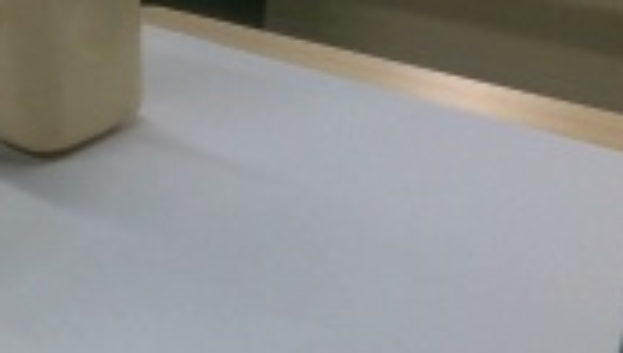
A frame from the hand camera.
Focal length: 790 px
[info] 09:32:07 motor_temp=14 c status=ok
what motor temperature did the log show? 14 c
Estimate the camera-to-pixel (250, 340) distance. The range from the camera to pixel (250, 340) is 26.5 centimeters.
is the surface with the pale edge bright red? no, it's white or pale grey
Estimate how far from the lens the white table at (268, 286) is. The white table at (268, 286) sits 29.4 centimeters from the camera.
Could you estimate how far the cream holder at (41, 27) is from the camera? From the lens, the cream holder at (41, 27) is about 34.9 centimeters away.
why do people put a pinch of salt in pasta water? it seasons the pasta as it cooks, so it tastes less bland.
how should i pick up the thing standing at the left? grip its sides gently and lift straight up
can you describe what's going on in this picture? a smooth, pale surface with a light wood-coloured edge fills most of the view. a cream object with rounded corners stands at the upper left, only partly in frame, and casts a soft shadow. the background past the edge is dim and brownish.
